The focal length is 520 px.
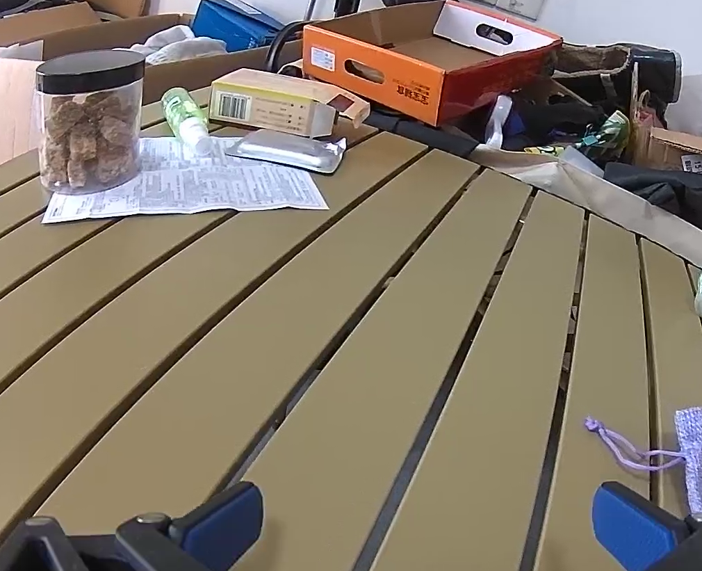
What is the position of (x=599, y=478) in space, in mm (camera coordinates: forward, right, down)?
(215, 118, 91)

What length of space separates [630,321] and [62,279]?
38.1 cm

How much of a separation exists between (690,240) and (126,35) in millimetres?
1140

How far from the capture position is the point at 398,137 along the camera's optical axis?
55.8cm

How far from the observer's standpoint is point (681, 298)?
15.49 inches

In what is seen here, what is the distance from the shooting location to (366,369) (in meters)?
0.253

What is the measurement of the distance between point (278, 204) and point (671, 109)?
30.62 inches

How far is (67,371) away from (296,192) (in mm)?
230

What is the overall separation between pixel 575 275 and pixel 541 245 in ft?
0.140

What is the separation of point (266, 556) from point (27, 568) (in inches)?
4.27

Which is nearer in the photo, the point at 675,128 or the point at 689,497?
the point at 689,497

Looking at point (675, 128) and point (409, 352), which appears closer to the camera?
point (409, 352)

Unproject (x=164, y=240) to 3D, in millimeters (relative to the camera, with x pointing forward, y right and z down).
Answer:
(316, -119, -31)

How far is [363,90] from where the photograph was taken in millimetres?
617

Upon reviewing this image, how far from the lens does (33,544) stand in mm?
75

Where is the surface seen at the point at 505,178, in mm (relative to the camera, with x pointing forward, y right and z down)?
(521, 158, -115)

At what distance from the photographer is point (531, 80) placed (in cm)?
69.6

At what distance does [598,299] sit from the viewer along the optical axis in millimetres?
356

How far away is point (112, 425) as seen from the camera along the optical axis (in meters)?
0.203

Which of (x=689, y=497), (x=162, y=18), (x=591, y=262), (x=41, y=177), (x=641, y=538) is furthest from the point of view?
(x=162, y=18)

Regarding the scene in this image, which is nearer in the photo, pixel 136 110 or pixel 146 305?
pixel 146 305

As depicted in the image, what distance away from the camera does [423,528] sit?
0.603ft

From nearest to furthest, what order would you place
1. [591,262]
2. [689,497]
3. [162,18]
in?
[689,497] → [591,262] → [162,18]
